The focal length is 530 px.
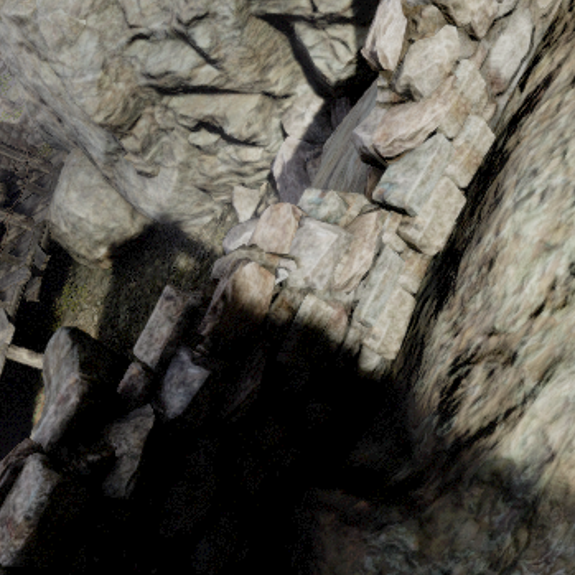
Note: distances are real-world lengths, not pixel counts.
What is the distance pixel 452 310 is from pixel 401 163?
1.53 feet

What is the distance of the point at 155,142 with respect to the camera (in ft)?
37.6

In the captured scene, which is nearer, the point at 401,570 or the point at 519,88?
the point at 401,570

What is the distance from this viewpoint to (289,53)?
9511mm

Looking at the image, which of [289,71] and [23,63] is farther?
[23,63]

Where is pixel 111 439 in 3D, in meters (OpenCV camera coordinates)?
(-0.42, 0.36, 1.26)

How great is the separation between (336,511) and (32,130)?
87.5ft

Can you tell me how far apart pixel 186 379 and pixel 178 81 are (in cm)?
986

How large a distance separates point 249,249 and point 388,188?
0.46 metres

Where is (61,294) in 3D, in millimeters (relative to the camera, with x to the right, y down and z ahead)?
(-7623, 221, 17647)

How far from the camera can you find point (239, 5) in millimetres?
8782

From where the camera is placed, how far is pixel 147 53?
10.1 meters

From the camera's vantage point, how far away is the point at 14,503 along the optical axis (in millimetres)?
1142

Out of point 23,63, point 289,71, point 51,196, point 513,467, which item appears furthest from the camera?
point 51,196

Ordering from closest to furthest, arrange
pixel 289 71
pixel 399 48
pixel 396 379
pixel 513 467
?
pixel 513 467 → pixel 399 48 → pixel 396 379 → pixel 289 71

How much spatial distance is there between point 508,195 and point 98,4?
11110 mm

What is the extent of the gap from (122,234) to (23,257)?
3.54 meters

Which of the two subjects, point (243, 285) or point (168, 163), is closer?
point (243, 285)

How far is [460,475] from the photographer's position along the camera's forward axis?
4.33 feet

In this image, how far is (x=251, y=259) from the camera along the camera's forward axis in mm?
1475

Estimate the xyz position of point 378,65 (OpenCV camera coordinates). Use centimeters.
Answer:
(27, -66, 158)

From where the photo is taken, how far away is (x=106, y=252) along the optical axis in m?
15.3

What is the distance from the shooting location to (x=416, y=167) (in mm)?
1555
